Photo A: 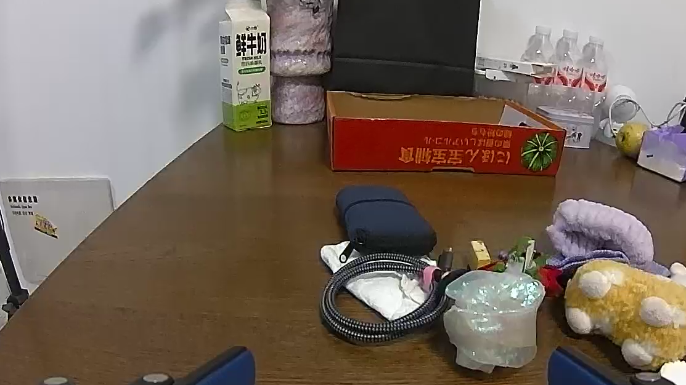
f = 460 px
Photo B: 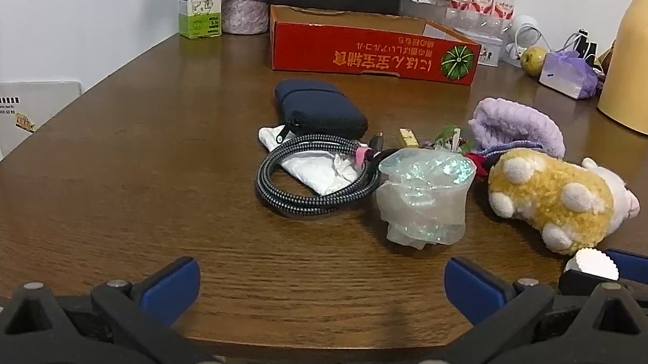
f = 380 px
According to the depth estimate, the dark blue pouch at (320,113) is 32.2 centimeters from the camera.
